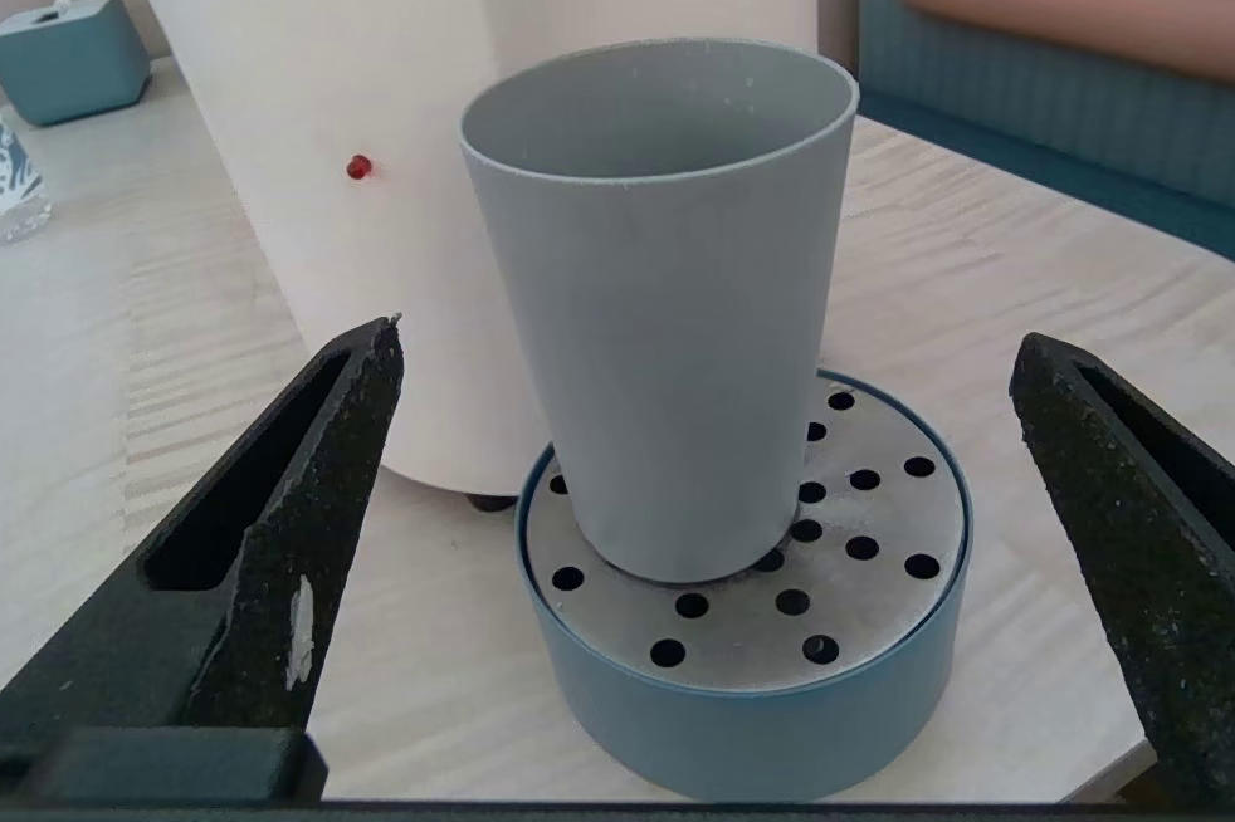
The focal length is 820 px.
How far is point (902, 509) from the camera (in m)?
0.214
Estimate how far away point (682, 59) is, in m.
0.188
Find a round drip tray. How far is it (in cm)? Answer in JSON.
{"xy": [746, 696], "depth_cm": 17.8}
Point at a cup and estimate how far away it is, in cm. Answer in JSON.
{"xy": [663, 293], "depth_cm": 14.6}
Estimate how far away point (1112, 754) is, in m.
0.206
